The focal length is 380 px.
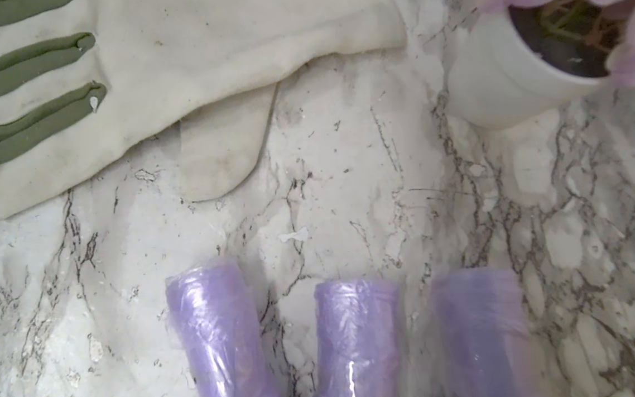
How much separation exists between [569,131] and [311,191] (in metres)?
0.161

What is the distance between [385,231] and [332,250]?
0.104 feet

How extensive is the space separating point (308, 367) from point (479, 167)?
145 millimetres

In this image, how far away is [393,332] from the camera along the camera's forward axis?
17.0 centimetres

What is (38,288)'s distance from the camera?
163 millimetres

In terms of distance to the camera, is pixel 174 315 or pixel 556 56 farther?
pixel 556 56

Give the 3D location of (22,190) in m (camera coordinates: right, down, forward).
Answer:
(-0.152, -0.005, 0.168)

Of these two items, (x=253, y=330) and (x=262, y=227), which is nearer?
(x=253, y=330)

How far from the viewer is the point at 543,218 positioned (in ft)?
0.794

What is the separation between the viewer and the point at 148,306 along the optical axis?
0.174 metres

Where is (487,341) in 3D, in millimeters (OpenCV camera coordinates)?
(72, 59, 179)

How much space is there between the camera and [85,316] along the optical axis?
0.540 feet

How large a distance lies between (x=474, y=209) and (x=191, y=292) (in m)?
0.164

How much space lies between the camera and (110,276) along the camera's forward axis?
17.3cm

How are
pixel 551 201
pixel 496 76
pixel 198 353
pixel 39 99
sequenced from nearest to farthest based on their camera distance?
pixel 198 353
pixel 39 99
pixel 496 76
pixel 551 201

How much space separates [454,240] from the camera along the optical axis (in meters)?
0.226

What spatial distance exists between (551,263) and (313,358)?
0.463 ft

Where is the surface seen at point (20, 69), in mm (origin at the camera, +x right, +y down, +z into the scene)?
(-164, -67, 184)

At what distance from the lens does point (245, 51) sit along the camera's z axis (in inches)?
8.19

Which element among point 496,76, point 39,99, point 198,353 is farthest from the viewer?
point 496,76

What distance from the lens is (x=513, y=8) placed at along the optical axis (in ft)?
0.647

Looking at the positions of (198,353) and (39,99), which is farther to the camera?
(39,99)

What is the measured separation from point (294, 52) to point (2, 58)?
16.3 cm
